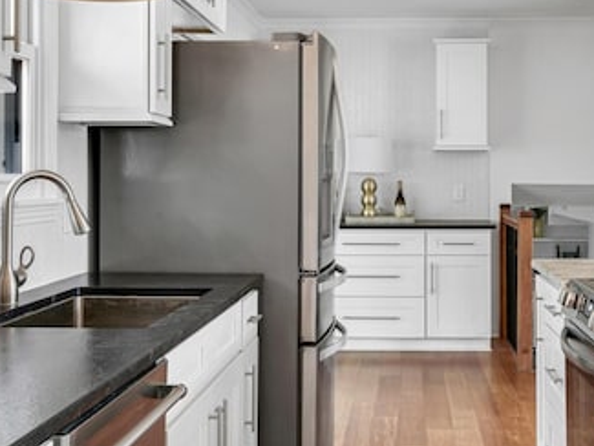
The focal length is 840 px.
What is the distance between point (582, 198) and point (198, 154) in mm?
4210

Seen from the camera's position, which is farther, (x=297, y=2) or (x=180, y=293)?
(x=297, y=2)

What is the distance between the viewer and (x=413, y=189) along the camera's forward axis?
6.43 m

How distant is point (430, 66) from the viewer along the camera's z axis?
6.37 meters

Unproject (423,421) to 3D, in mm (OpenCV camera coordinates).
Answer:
(643, 1004, 4250)

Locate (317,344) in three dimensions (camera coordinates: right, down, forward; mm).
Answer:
(79, 449, 3132)

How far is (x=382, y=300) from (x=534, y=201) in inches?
62.9

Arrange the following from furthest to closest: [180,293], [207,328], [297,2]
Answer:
[297,2], [180,293], [207,328]

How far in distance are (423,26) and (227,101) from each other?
12.0 feet

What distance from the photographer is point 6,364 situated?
1610 millimetres

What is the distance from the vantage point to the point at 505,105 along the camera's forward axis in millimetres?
6324

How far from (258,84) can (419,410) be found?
7.18 feet

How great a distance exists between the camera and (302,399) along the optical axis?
312 cm

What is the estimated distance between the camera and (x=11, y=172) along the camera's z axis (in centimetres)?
258

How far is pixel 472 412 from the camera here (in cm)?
438

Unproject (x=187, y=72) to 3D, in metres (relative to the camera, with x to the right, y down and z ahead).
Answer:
(-0.40, -0.55, 3.09)

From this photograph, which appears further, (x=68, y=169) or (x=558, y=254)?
(x=558, y=254)

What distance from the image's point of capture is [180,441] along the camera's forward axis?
2.05m

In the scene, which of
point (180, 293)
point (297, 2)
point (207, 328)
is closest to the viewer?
point (207, 328)

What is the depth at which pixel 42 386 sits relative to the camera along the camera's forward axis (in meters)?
1.45

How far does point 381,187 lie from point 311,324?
138 inches

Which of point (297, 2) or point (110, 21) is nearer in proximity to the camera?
point (110, 21)

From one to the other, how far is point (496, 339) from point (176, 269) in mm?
3654
